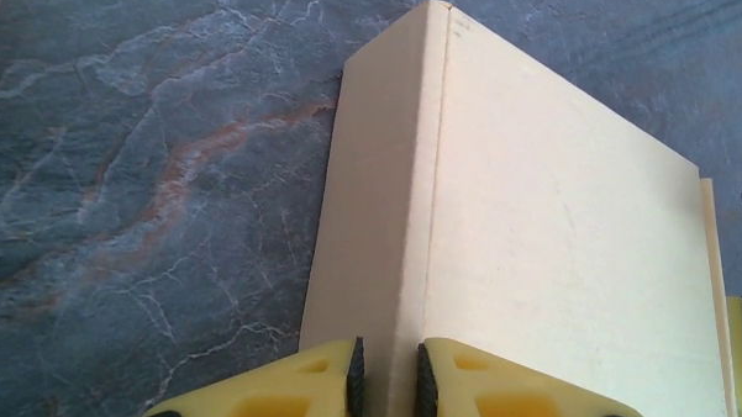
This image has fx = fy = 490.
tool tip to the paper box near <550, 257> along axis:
35 millimetres.
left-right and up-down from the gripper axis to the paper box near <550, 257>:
Right: 41 millimetres, up: 1 millimetre.
